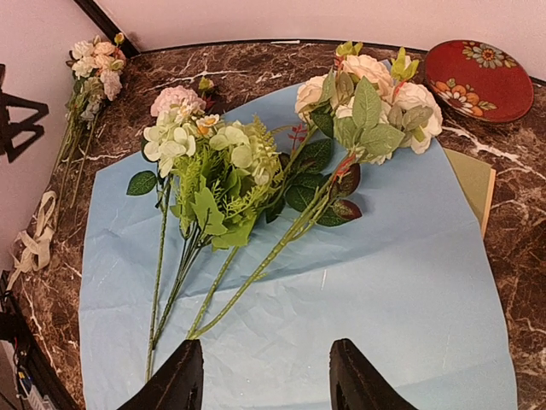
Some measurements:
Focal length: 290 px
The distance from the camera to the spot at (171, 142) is 270 millimetres.
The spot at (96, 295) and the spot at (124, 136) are 310 millimetres apart.
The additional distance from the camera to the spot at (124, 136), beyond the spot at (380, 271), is 263 millimetres.
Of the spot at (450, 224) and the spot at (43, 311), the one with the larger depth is the spot at (43, 311).
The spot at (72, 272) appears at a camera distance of 432 millimetres.
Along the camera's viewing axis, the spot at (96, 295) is 385 millimetres out.
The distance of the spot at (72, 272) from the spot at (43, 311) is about 120 millimetres.
